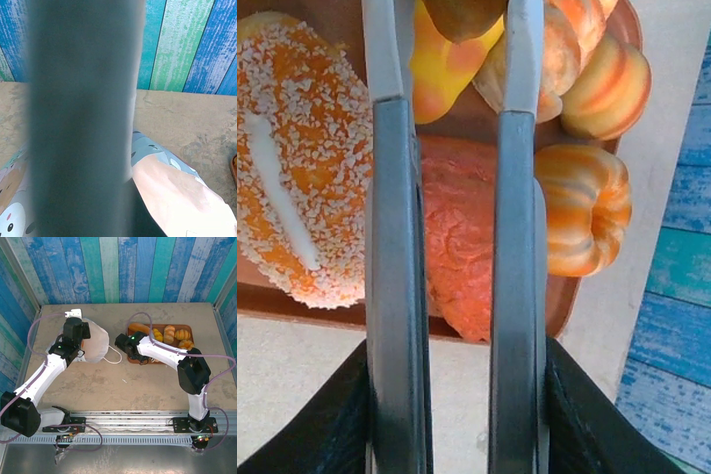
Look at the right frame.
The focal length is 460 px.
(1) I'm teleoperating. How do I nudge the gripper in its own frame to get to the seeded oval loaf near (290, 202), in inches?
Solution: 2.1 to the left, 0.3 up, 2.2 forward
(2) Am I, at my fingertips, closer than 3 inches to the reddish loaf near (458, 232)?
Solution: Nope
